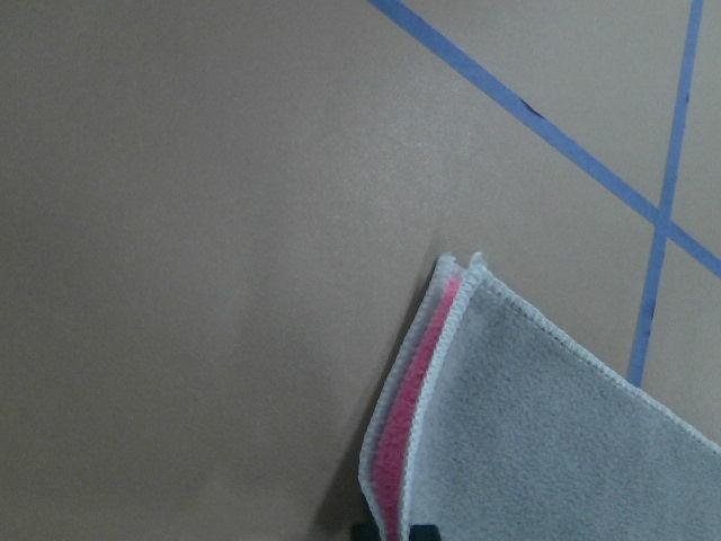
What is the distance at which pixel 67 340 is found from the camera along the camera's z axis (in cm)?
13.8

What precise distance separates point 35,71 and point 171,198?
49 mm

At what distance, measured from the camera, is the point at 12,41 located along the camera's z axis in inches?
5.56

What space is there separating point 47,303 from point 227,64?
3.56 inches

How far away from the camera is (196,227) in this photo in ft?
0.52

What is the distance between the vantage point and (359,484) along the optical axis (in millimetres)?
169

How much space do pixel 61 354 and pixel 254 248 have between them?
0.197 feet

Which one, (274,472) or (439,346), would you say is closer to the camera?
(274,472)

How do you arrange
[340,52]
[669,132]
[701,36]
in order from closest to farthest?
[340,52] → [669,132] → [701,36]

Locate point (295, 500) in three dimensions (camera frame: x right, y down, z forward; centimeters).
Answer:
(-2.0, 6.9, 15.9)

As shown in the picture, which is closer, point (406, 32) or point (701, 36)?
point (406, 32)

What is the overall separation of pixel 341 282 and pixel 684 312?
0.19m

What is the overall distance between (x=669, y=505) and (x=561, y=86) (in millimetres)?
195

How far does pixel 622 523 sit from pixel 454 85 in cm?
19.4

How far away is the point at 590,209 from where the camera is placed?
0.24 m

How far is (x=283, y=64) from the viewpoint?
0.584 feet

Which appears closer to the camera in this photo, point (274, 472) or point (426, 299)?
point (274, 472)

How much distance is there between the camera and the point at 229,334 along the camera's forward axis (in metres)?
0.16

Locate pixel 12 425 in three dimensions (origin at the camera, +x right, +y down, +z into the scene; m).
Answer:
(-0.087, 0.038, 0.130)

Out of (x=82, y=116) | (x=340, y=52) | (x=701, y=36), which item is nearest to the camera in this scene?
(x=82, y=116)

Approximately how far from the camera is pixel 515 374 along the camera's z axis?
20.1 centimetres

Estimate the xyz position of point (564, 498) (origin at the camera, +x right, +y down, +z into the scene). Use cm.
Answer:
(8.0, 8.8, 20.4)

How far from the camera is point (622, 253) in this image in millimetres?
246
